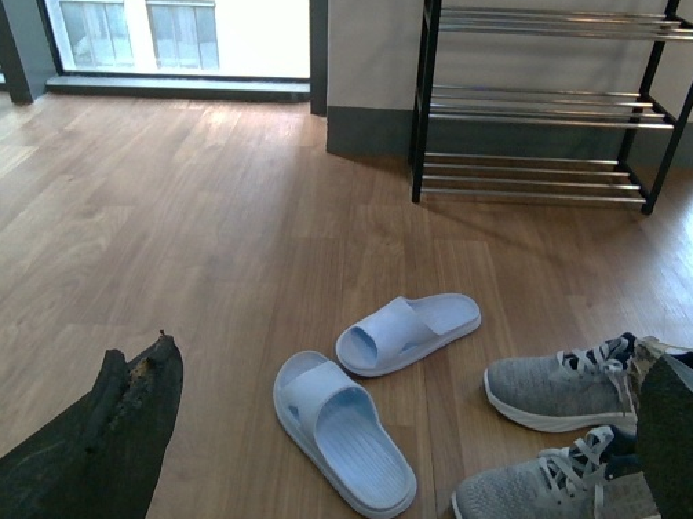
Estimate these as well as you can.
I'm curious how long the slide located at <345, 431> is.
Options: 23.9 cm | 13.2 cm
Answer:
23.9 cm
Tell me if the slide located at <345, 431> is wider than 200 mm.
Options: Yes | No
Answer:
No
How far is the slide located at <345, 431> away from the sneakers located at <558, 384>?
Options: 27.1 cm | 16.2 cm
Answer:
27.1 cm
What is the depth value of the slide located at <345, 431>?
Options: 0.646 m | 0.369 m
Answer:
0.646 m
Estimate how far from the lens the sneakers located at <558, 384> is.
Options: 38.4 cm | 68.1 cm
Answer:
68.1 cm
